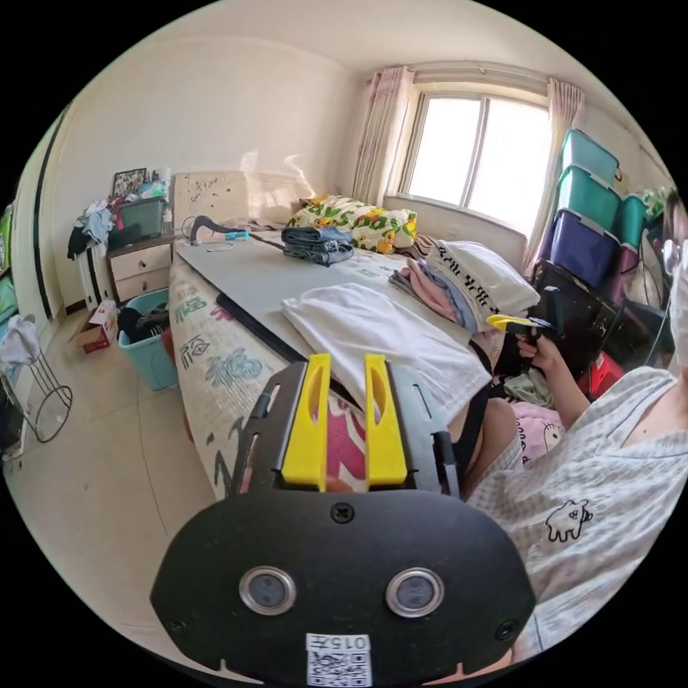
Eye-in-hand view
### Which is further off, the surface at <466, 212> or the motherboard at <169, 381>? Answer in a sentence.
I can't spot any motherboard.

